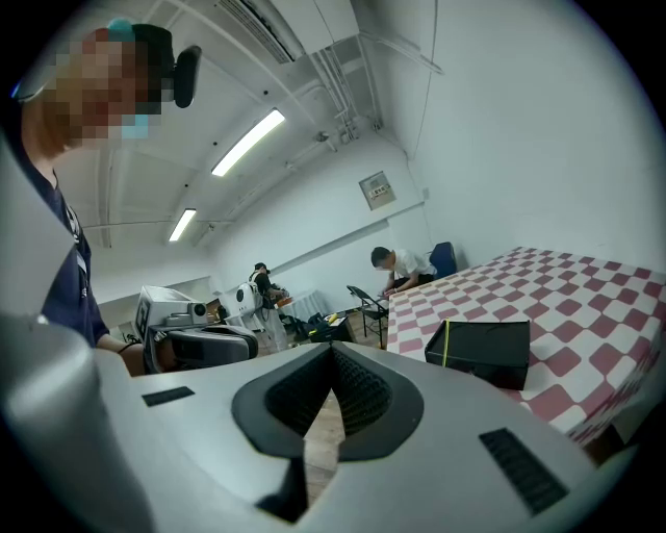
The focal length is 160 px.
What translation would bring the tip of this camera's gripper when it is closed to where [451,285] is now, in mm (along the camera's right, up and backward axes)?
(674, -64, -654)

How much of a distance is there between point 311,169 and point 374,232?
1718 mm

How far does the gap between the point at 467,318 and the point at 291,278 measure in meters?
3.307

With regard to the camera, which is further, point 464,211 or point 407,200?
point 407,200

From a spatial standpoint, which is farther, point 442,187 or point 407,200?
point 407,200

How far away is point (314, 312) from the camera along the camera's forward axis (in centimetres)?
258.0

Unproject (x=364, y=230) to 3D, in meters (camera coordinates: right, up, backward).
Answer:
(0.578, 0.619, -2.763)

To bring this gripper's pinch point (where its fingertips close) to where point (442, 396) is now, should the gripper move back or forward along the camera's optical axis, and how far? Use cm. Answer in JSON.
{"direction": "back", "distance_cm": 6.1}

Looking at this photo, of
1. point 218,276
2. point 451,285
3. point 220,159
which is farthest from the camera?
point 218,276

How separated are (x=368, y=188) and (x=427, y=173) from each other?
100.3 cm

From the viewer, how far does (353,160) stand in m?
2.497

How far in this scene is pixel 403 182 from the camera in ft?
7.533

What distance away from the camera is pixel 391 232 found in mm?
2559

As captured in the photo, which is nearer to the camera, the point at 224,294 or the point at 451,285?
the point at 451,285

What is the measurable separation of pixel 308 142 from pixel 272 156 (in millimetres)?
704

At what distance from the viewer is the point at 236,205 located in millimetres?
2961

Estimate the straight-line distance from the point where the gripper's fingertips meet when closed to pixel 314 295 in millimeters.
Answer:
2722

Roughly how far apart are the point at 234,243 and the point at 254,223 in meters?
0.908

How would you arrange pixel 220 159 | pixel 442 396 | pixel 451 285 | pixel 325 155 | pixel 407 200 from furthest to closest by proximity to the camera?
pixel 325 155
pixel 407 200
pixel 220 159
pixel 451 285
pixel 442 396

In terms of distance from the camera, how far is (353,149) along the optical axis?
2451 millimetres

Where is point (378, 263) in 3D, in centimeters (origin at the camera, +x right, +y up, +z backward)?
(49.8, 1.1, -167.8)

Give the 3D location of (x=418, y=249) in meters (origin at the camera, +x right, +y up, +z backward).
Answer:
(1.446, 0.262, -2.442)

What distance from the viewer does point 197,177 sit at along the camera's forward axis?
203.2 cm

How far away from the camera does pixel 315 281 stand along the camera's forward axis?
3274 mm

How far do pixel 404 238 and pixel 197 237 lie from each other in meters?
5.253

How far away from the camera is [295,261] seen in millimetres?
3337

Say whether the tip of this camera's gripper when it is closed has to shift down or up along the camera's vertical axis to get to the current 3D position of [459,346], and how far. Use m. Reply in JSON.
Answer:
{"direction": "down", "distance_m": 0.148}
